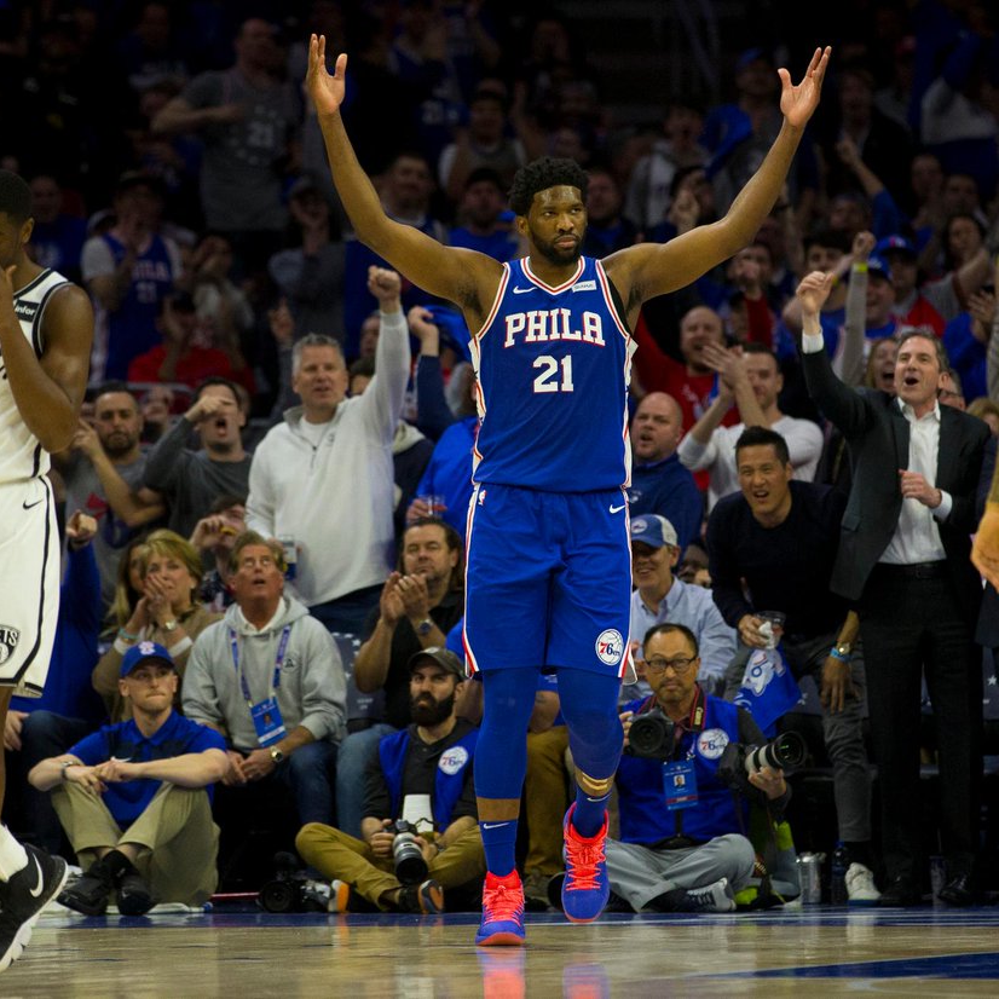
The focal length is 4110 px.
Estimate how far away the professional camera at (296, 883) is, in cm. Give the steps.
Endpoints: (258, 891), (335, 891)
Real size ≈ 35.2 cm
Size in pixels = 335 - 258 = 77 px
Depth = focal length * real size / size in pixels = 4110 * 35.2 / 77 = 1878.9 cm
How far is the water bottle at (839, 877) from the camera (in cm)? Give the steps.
Endpoints: (839, 843), (839, 904)
Real size ≈ 27.9 cm
Size in pixels = 904 - 843 = 61 px
Depth = focal length * real size / size in pixels = 4110 * 27.9 / 61 = 1879.8 cm
